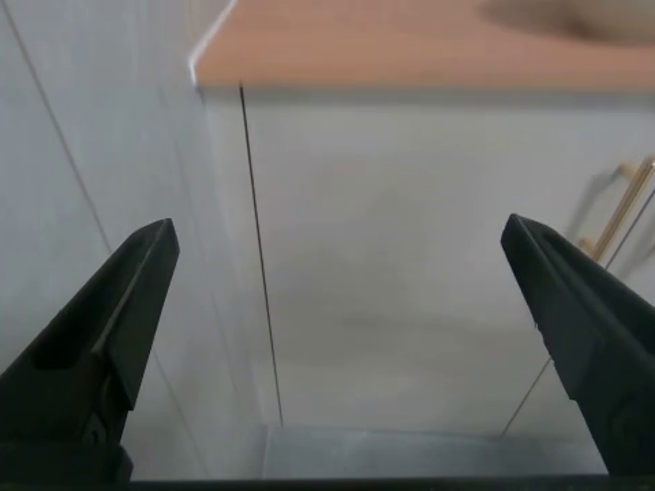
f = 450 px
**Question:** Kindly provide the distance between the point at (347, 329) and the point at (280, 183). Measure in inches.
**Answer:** Approximately 9.1 inches

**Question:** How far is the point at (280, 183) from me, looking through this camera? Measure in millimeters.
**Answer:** Approximately 406 millimeters

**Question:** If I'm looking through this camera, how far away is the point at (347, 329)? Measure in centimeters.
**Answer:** Approximately 55.6 centimeters

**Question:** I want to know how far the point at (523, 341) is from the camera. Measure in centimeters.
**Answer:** Approximately 57.1 centimeters

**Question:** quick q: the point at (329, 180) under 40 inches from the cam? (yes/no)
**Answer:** Yes

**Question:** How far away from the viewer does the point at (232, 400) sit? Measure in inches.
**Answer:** Approximately 21.1 inches

